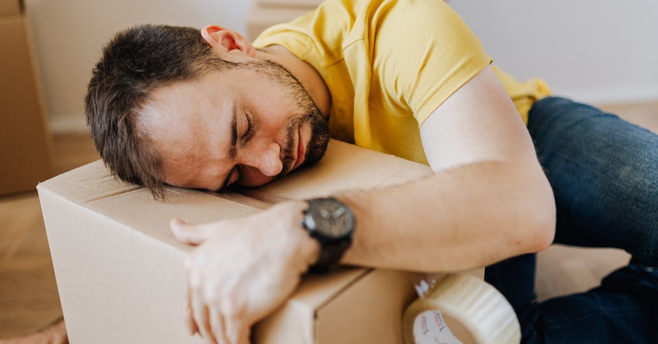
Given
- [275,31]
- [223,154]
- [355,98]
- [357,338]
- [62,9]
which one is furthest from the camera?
[62,9]

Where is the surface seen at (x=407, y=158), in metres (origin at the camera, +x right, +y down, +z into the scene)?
(0.13, -0.02, 1.01)

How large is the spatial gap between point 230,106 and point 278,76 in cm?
13

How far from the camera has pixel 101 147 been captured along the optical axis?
83cm

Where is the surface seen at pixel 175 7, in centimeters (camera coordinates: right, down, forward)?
(-54, -57, 207)

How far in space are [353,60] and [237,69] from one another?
20 centimetres

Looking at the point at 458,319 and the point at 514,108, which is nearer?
the point at 458,319

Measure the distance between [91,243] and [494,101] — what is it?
541 mm

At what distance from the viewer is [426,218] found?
0.60 meters

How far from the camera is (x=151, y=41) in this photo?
34.3 inches

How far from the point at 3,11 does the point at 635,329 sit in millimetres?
1660

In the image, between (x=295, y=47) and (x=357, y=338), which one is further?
(x=295, y=47)

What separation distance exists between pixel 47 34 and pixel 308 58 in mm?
1453

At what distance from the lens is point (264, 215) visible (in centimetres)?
57

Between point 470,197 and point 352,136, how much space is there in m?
0.44

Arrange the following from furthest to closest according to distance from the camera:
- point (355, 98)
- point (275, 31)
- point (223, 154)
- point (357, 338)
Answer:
point (275, 31)
point (355, 98)
point (223, 154)
point (357, 338)

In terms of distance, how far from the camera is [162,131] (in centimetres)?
76

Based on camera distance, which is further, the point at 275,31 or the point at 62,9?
the point at 62,9

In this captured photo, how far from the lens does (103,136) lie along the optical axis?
2.69ft

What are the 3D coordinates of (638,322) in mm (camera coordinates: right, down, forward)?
(540, 263, 1029)

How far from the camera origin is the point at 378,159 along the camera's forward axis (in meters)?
0.81

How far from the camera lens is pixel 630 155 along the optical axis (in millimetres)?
1022

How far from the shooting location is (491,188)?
640 millimetres
